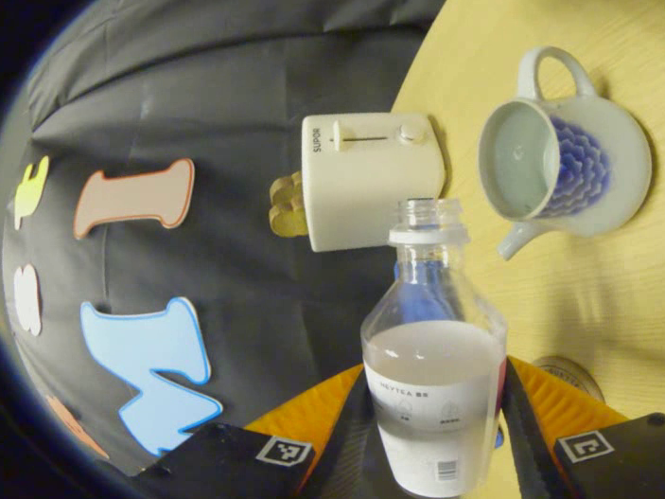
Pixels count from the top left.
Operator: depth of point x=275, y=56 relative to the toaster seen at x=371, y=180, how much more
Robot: approx. 21.2 cm
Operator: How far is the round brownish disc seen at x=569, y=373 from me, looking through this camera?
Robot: approx. 16.0 cm
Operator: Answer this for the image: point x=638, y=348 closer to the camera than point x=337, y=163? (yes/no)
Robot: yes
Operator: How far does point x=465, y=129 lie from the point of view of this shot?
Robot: approx. 30.3 cm
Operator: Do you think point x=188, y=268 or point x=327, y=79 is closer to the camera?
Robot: point x=188, y=268
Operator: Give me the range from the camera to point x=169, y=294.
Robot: approx. 45.3 cm
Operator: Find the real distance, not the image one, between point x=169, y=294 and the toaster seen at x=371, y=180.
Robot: approx. 38.7 cm
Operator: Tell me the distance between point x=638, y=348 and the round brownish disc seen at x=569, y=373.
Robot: approx. 6.4 cm
